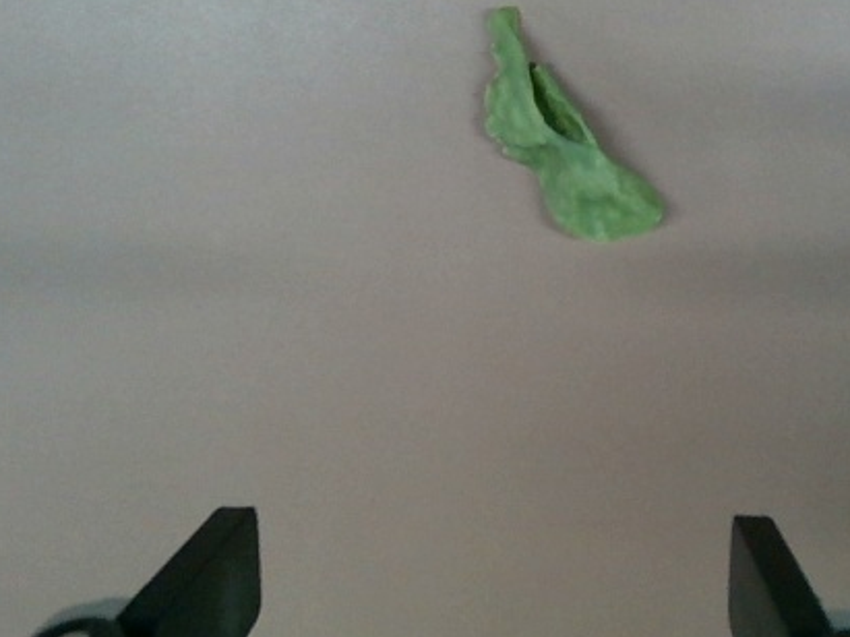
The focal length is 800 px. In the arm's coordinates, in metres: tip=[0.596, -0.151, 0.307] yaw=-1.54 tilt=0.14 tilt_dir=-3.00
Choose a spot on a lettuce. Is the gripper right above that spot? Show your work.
Lettuce: pixel (561, 127)
Spot straight below the gripper: (520, 239)
Offset right in the picture ≈ 0.023 m
Offset up in the picture ≈ 0.066 m
Picture right, in the arm's axes = (cos(yaw), sin(yaw)) = (cos(-1.54), sin(-1.54)) = (0.031, -1.000)
Picture up, in the arm's axes = (-sin(yaw), cos(yaw)) = (1.000, 0.031)
Move = offset right × picture right + offset up × picture up = 0.023 × (0.031, -1.000) + 0.066 × (1.000, 0.031) = (0.067, -0.021) m
Target = tip + move = (0.596, -0.151) + (0.067, -0.021) = (0.663, -0.172) m
Distance to move = √(0.067² + (-0.021)²) = 0.070 m
Lined up (within 0.02 m)? 0.070 ≥ 0.02, so no
